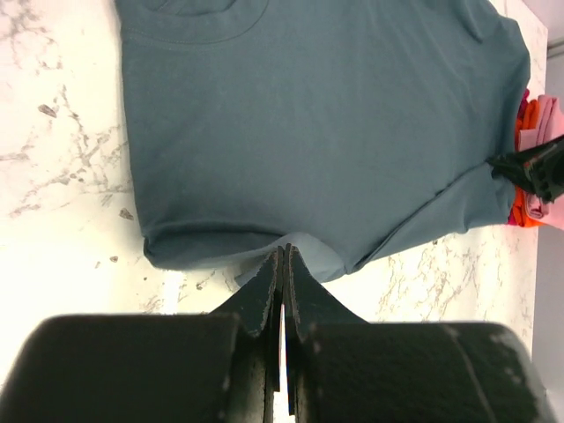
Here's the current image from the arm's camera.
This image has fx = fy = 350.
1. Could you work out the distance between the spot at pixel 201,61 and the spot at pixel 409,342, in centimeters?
around 30.4 cm
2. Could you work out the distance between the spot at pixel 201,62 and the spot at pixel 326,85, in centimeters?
around 13.9 cm
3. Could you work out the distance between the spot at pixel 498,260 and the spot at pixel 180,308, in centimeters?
around 54.3 cm
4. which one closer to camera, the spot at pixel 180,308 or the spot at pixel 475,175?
the spot at pixel 180,308
